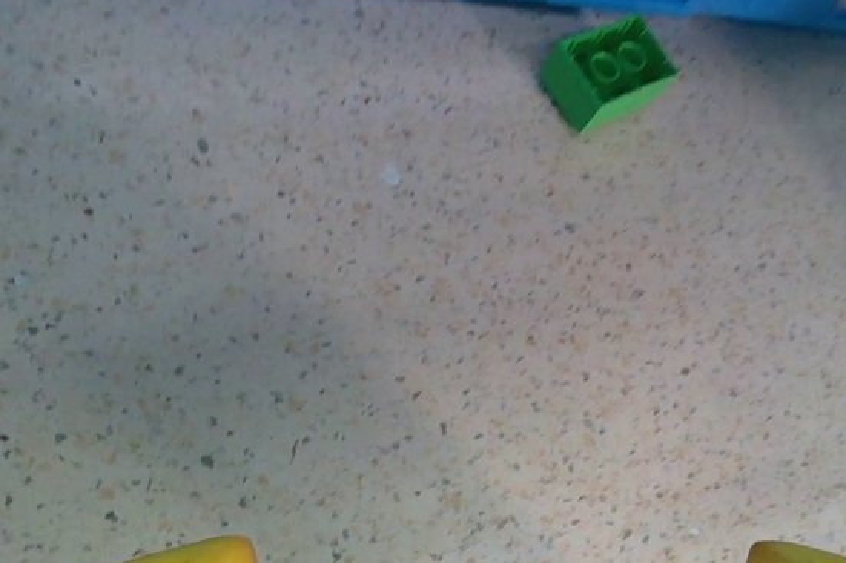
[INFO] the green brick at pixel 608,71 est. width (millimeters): 37
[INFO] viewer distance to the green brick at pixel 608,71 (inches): 9.7
